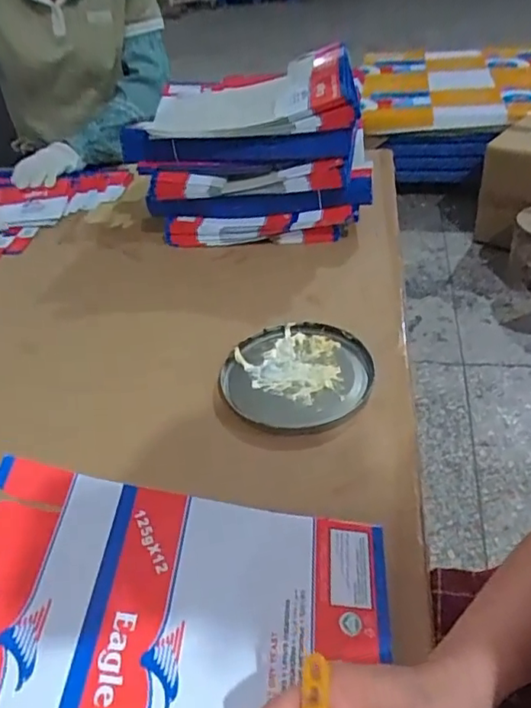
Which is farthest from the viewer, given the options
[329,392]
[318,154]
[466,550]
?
[466,550]

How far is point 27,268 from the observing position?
2.791 feet

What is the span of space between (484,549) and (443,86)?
2.14 m

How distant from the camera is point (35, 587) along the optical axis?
37.0cm

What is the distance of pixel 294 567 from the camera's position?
1.354 ft

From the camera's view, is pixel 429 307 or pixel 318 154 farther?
pixel 429 307

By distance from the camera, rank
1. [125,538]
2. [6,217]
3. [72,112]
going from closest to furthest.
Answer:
[125,538]
[6,217]
[72,112]

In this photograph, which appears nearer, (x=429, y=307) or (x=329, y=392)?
(x=329, y=392)

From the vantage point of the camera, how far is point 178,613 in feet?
1.25

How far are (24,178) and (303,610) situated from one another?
2.927ft

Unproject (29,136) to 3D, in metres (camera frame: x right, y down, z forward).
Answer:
(-0.468, -0.432, 1.117)

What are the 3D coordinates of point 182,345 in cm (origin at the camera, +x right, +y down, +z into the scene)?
(-12.5, -1.2, 85.2)

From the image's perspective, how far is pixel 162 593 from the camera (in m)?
0.39

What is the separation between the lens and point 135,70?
1052 millimetres

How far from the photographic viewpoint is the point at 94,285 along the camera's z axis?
0.84 metres

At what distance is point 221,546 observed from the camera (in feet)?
1.37

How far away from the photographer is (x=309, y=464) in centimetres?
55.5

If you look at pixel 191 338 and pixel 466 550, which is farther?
pixel 466 550

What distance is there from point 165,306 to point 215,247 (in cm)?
12.4

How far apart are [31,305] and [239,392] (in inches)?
15.69

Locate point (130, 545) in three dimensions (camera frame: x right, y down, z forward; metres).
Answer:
(-0.097, 0.138, 0.404)

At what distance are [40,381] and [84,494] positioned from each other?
565mm

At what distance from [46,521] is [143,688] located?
12.9cm
